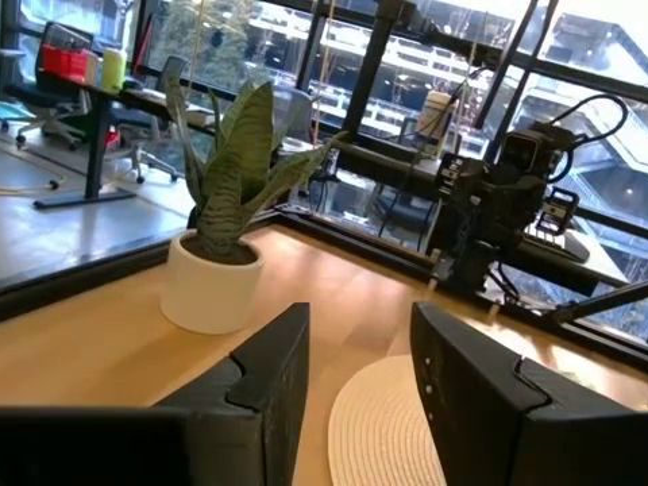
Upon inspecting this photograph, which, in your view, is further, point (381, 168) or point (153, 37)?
point (153, 37)

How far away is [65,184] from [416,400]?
2986mm

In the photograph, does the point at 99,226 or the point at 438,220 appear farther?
the point at 99,226

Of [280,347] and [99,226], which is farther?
[99,226]

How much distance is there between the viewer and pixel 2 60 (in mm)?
3546

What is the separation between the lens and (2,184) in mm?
2487

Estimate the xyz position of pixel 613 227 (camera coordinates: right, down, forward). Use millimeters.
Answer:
(1846, -99, 2765)

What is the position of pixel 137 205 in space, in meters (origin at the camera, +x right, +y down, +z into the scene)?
(-1.236, -0.245, 2.883)

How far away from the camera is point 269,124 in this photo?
35.2 cm

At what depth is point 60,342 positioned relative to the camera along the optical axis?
0.344m

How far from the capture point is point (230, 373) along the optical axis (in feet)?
0.222

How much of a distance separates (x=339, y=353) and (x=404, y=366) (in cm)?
7.3

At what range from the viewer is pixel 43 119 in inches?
129.47

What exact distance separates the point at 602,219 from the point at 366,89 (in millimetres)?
2416

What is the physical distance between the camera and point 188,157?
0.399 metres

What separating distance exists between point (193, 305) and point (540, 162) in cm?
48.2

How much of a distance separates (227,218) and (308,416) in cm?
34.9

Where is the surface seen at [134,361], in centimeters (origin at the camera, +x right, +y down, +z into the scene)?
(-15.3, 9.5, 34.9)

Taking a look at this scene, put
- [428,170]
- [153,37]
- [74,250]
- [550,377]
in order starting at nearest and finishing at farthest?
[550,377] < [428,170] < [74,250] < [153,37]

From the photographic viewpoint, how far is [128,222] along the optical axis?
2.595 m

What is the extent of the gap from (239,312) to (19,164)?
3.194 metres

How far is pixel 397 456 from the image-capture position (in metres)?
0.332

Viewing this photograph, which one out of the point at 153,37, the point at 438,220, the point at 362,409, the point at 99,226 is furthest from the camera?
the point at 153,37
